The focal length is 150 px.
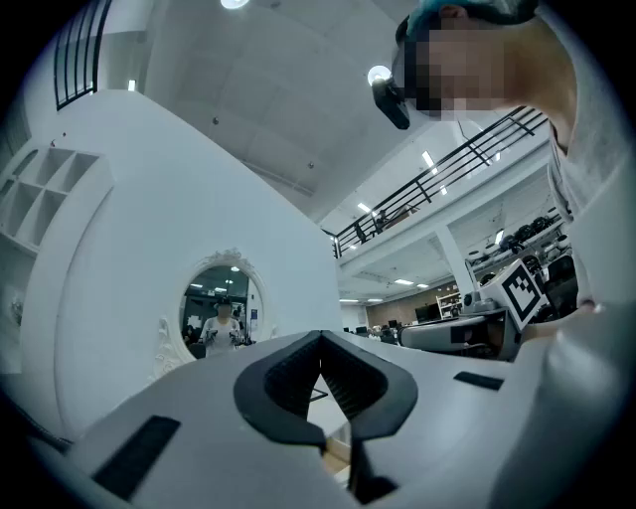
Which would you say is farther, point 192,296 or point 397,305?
point 397,305

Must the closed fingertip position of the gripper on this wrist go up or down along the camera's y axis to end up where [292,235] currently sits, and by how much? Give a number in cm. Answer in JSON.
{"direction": "up", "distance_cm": 22.7}

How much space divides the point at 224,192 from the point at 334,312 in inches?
49.79

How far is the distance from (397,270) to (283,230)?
4.012 metres

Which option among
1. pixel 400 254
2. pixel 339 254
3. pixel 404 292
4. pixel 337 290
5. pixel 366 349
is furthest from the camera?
pixel 404 292

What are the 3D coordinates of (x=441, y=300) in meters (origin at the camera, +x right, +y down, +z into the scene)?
(5.467, 1.982, 5.384)

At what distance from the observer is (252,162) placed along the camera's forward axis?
3885 millimetres

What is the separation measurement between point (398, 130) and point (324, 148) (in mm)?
2101

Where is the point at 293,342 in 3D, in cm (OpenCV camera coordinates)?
(-1.6, 5.5, 8.7)

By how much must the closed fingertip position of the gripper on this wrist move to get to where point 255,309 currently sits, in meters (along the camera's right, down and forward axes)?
(-0.380, 0.268, 0.720)

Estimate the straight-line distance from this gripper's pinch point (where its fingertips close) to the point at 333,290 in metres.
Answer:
1.197

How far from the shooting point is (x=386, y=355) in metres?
0.062

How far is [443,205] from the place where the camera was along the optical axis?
2.007 metres

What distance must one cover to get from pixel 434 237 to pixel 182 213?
350.8 cm

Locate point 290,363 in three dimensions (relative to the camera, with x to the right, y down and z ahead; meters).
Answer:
(-0.014, 0.057, 0.069)

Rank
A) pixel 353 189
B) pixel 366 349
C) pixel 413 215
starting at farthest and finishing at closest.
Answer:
pixel 353 189
pixel 413 215
pixel 366 349

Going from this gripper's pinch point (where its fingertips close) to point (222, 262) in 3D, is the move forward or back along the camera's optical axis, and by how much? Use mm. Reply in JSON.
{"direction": "forward", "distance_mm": 659}

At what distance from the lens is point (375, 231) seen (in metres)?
3.410

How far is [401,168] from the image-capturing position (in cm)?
390.6

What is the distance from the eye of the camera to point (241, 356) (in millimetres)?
64

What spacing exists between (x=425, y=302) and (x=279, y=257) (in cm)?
729.5

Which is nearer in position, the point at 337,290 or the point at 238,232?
the point at 238,232

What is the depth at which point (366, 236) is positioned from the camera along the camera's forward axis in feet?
12.016

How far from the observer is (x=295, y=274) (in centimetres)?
107.8

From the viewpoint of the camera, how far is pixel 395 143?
332.7 centimetres

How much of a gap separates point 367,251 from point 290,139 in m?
3.585

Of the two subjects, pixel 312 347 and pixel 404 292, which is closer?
pixel 312 347
